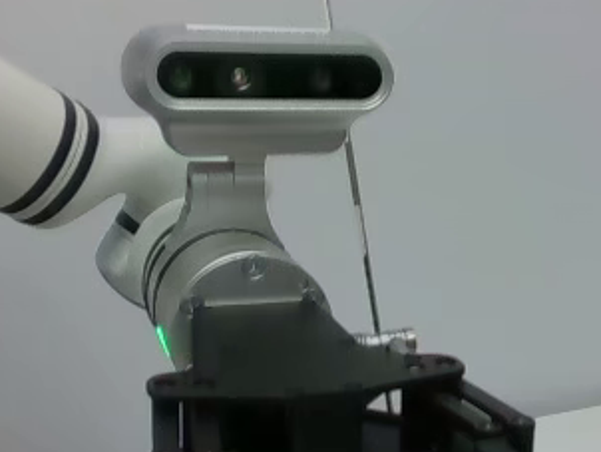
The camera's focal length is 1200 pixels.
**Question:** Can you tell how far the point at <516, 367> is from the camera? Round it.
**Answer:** The depth is 33 inches.

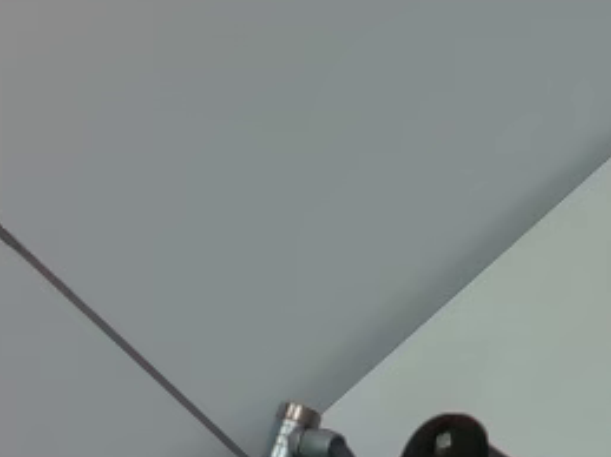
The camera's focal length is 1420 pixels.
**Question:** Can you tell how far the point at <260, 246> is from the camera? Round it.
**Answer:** The depth is 28 inches.

